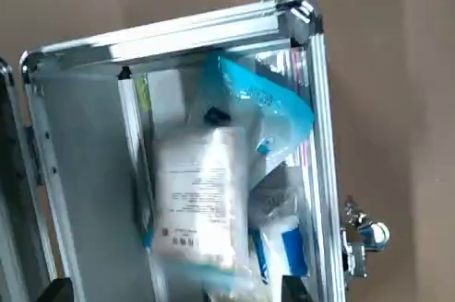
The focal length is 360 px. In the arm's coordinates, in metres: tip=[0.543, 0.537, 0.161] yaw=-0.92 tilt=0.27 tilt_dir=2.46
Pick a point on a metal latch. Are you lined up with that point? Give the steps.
Metal latch: at (372, 234)
Going straight down, the gripper lands at: (225, 207)
Gap right in the picture: about 0.087 m
Gap up in the picture: about 0.008 m (as if seen from straight overhead; perspective puts the point's pixel below the landing spot)
Picture right, in the arm's axes = (cos(yaw), sin(yaw)) = (cos(-0.92), sin(-0.92)) = (0.606, -0.796)
Picture up, in the arm's axes = (-sin(yaw), cos(yaw)) = (0.796, 0.606)
Move = gap right * picture right + gap up * picture up = 0.087 * (0.606, -0.796) + 0.008 * (0.796, 0.606) = (0.059, -0.064) m
Goal = tip + move = (0.543, 0.537) + (0.059, -0.064) = (0.602, 0.473) m
Length of the move = sqrt(0.059^2 + (-0.064)^2) = 0.087 m
Lined up (within 0.02 m)? 0.087 >= 0.02, so no
